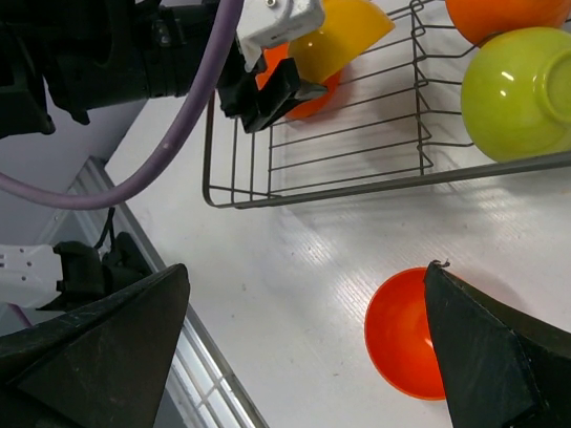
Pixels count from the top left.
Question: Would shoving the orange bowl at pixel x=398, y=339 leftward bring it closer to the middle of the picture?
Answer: Yes.

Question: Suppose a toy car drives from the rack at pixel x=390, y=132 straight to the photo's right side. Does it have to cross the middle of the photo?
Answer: No.

